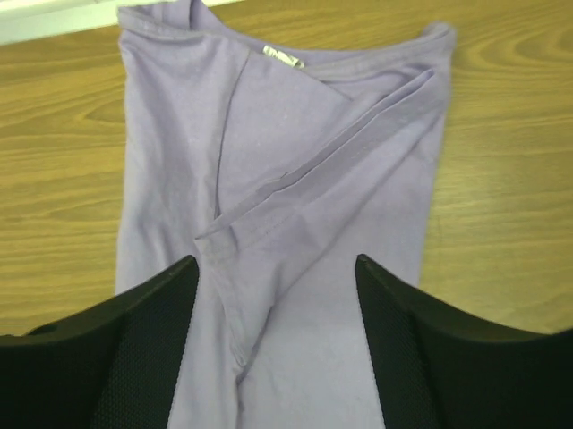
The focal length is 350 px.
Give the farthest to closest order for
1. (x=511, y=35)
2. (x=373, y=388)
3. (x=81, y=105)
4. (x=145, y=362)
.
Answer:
(x=81, y=105) > (x=373, y=388) > (x=511, y=35) > (x=145, y=362)

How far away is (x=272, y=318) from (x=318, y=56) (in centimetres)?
18.8

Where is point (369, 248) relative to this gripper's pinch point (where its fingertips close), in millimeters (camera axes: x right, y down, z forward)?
(61, 2, 93)

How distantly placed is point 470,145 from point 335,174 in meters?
0.09

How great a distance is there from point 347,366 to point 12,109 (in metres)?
0.33

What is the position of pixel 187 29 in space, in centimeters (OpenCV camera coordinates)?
(-7.1, -13.1, 24.4)

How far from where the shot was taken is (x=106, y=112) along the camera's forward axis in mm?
269

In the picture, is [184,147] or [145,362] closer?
[145,362]

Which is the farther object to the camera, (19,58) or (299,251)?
(19,58)

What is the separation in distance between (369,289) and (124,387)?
77 millimetres

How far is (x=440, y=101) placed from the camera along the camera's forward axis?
0.20m

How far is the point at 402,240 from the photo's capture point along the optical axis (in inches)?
9.33

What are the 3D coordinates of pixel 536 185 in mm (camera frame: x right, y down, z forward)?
(157, -20, 221)

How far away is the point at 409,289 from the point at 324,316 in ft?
0.51

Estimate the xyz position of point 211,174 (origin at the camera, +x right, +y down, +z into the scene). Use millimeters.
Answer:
(-56, -30, 254)

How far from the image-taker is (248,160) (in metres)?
0.25

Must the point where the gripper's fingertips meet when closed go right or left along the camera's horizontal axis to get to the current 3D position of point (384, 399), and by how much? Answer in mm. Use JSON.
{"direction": "right", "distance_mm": 34}

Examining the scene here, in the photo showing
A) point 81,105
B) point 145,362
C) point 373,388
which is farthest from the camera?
point 81,105

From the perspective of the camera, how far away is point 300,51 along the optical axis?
240 mm

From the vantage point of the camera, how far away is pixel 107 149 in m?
0.27

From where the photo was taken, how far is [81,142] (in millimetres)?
275

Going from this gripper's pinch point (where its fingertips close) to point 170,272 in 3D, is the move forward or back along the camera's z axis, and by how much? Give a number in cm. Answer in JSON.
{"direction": "back", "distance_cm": 2.6}

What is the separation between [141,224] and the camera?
24.2 centimetres

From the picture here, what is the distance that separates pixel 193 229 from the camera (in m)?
0.26

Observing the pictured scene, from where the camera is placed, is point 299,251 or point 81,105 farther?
point 81,105

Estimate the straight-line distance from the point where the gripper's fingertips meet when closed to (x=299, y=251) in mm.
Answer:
103

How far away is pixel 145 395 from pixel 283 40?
22.9cm
